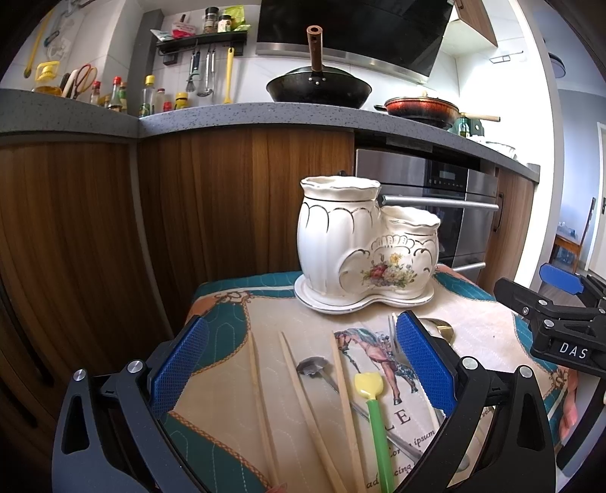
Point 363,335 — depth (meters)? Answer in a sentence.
Relative to the camera, point 363,335 sits at a depth of 0.237 metres.
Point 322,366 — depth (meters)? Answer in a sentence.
Relative to the camera, point 322,366 sits at a depth of 0.198 metres.
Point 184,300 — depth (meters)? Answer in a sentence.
Relative to the camera, point 184,300 sits at a depth of 0.506 metres.
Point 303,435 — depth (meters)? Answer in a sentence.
Relative to the camera, point 303,435 sits at a depth of 0.130 metres.
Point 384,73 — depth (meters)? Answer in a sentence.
Relative to the camera, point 384,73 sits at a depth of 0.895 metres.
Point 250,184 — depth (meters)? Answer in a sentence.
Relative to the camera, point 250,184 sits at a depth of 0.448 metres.
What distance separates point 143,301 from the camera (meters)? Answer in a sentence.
The camera sees point 143,301 at a depth of 0.407 metres.
